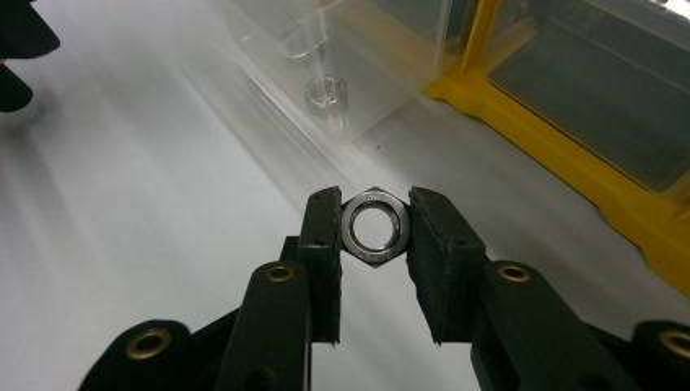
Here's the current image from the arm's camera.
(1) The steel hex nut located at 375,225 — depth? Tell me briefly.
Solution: About 7.3 inches from the camera.
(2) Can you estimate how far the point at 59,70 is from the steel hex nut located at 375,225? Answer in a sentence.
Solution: It's about 10.6 inches.
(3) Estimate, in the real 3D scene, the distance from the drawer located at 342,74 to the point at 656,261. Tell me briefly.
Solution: Approximately 6.4 inches.
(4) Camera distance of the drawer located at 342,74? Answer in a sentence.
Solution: Its depth is about 5.5 inches.
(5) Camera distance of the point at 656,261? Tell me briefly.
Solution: Approximately 6.2 inches.
